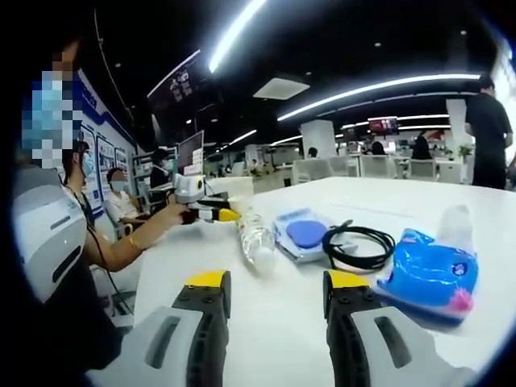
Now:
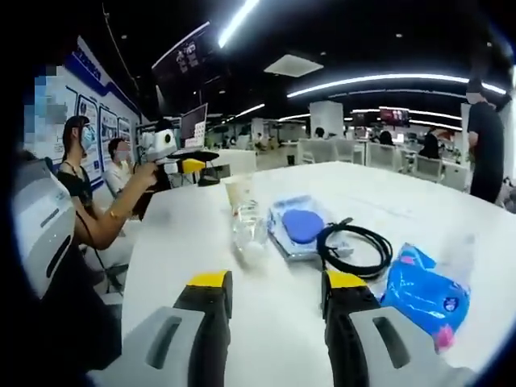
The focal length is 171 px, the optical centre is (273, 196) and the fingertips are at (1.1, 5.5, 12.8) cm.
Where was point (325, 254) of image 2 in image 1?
[331, 252]
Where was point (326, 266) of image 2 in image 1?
[334, 263]
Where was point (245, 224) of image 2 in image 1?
[252, 234]
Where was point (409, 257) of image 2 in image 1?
[411, 238]
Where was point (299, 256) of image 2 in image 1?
[307, 257]
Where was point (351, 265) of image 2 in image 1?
[357, 257]
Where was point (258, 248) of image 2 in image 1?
[267, 253]
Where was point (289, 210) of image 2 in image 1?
[291, 222]
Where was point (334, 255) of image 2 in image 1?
[340, 251]
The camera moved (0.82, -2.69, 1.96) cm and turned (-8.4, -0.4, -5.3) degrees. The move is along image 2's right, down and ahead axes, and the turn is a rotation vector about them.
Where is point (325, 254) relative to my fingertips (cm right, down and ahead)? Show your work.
In image 1: (331, 252)
Lens distortion: small
With the camera's turn undone = (331, 252) rotated by (8.4, 0.4, 5.3) degrees = (326, 230)
Shift in y = 230 - 254 = -24 px
Pixels from centre = 230 - 196 = 34 px
Depth = (focal length * move down - pixels from centre * move ahead) / shift = (171 * (-2.69) - 34 * 1.96) / (-24) = (-459.99 - 66.64) / (-24) = -526.63 / (-24) = 21.9 cm
Right of the camera: about 7.1 cm
Down from the camera: about 8.0 cm
Offset = (right, down, depth) - fingertips = (7.1, 8.0, 21.9) - (1.1, 5.5, 12.8) = (6.0, 2.5, 9.1) cm
Is that point where the fingertips would close? no
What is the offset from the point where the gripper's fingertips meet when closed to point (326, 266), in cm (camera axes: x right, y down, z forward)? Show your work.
In image 1: (334, 263)
Lens distortion: small
With the camera's turn undone = (334, 263) rotated by (8.4, 0.4, 5.3) degrees = (327, 241)
Shift in y = 241 - 266 = -25 px
Pixels from centre = 241 - 196 = 45 px
Depth = (focal length * move down - pixels from centre * move ahead) / shift = (171 * (-2.69) - 45 * 1.96) / (-25) = (-459.99 - 88.2) / (-25) = -548.19 / (-25) = 21.9 cm
Right of the camera: about 7.4 cm
Down from the camera: about 9.9 cm
Offset = (right, down, depth) - fingertips = (7.4, 9.9, 21.9) - (1.1, 5.5, 12.8) = (6.3, 4.4, 9.1) cm
Is that point where the fingertips would close? no
